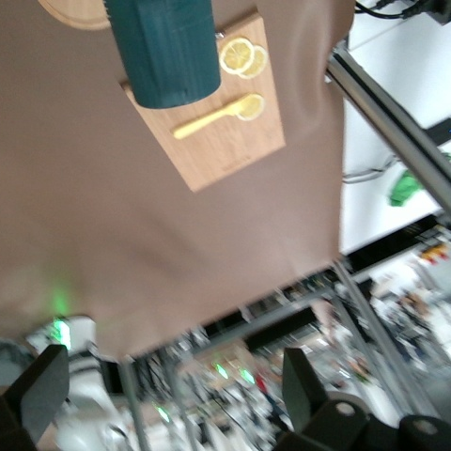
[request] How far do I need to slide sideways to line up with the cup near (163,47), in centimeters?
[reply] 1.4 centimeters left.
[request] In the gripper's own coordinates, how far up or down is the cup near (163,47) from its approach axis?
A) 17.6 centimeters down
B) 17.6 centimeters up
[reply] B)
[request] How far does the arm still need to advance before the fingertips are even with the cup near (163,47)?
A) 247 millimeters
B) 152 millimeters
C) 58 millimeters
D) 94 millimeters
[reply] D)
